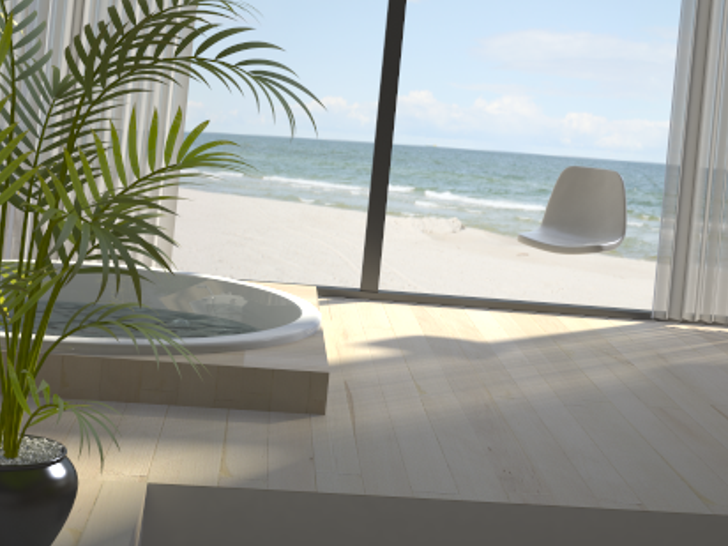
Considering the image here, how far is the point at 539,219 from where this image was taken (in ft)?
56.2

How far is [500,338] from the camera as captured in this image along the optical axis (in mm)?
6225

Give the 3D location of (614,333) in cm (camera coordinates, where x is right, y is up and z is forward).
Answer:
(104, -25, 657)

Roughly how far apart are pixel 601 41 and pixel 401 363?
11.8 metres

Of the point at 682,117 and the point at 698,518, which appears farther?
the point at 682,117

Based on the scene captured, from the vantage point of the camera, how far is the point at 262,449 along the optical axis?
427 centimetres

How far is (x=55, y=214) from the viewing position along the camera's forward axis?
3079mm

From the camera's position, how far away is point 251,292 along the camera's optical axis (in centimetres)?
595

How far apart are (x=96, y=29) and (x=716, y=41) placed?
2.65 meters

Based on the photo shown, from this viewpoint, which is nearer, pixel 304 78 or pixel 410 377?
pixel 410 377

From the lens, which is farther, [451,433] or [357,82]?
[357,82]

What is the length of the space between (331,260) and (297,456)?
42.7ft

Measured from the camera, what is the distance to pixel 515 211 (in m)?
17.1

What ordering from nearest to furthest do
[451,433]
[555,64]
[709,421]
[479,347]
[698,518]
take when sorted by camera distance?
1. [698,518]
2. [451,433]
3. [709,421]
4. [479,347]
5. [555,64]

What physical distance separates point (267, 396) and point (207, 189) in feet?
40.7

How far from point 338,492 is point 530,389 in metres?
1.51

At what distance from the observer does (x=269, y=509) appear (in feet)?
12.8

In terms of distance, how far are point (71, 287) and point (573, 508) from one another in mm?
2782

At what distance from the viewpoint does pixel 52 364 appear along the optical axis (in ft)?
15.2

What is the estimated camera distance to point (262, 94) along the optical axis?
16.9m

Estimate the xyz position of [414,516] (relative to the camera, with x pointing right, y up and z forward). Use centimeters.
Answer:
(13, -58, 393)

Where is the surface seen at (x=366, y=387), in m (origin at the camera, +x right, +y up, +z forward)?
(0.01, -0.36, 5.13)

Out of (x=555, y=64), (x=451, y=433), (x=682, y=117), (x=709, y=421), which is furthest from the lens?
(x=555, y=64)
